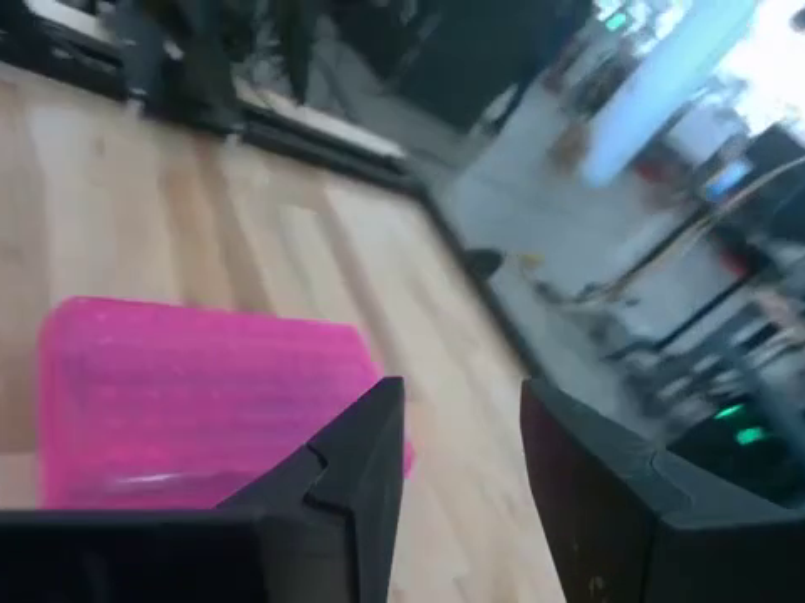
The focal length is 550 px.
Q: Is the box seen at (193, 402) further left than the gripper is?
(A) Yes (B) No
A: A
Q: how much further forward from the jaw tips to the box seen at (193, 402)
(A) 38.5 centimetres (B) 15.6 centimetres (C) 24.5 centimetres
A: B
